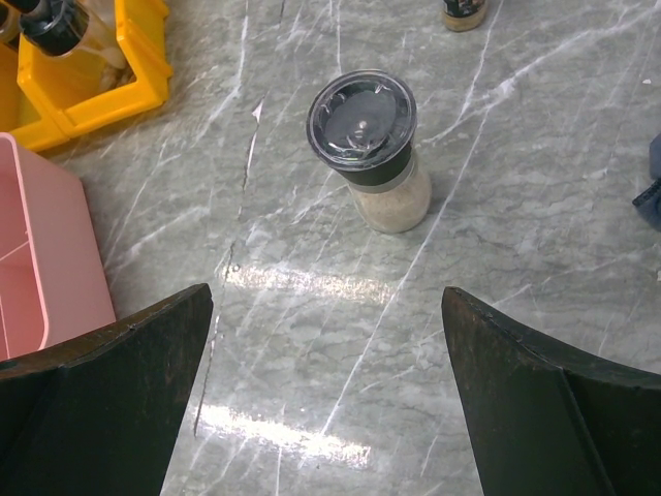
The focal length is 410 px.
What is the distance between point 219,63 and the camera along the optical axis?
0.44 meters

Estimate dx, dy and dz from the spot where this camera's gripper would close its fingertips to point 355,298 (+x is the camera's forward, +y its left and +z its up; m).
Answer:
(0.185, -0.020, -0.024)

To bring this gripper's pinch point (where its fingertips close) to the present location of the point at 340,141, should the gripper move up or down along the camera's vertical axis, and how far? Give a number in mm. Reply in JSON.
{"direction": "up", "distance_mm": 76}

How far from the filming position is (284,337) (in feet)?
1.13

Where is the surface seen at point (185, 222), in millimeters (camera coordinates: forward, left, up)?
(401, 151, 23)

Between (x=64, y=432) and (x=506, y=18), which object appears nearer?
(x=64, y=432)

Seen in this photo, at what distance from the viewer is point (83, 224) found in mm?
413

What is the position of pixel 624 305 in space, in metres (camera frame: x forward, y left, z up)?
(0.279, -0.199, -0.041)

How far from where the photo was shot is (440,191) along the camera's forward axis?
1.103 ft

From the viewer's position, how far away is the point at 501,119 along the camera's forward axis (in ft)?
1.10

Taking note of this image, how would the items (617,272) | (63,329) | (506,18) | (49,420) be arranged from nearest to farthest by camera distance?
(49,420)
(617,272)
(63,329)
(506,18)

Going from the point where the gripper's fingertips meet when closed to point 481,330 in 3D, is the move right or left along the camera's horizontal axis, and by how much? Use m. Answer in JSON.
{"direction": "right", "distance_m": 0.043}

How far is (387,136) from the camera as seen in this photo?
216mm

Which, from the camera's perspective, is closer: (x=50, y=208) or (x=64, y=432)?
(x=64, y=432)

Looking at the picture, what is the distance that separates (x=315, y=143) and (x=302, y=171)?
0.15 m

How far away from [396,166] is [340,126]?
0.128ft

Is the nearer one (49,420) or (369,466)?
(49,420)

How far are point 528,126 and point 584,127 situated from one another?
1.60 inches

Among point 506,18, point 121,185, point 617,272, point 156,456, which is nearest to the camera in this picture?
point 156,456

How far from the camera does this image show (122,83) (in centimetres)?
44.9

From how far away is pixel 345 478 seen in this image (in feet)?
0.99

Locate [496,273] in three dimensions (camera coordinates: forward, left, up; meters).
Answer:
(0.308, -0.120, -0.021)

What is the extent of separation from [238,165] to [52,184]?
18.4 cm

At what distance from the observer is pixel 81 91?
45.3cm

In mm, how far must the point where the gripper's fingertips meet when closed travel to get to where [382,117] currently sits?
116

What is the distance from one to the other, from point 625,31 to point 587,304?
226 millimetres

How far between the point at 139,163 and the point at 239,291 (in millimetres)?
195
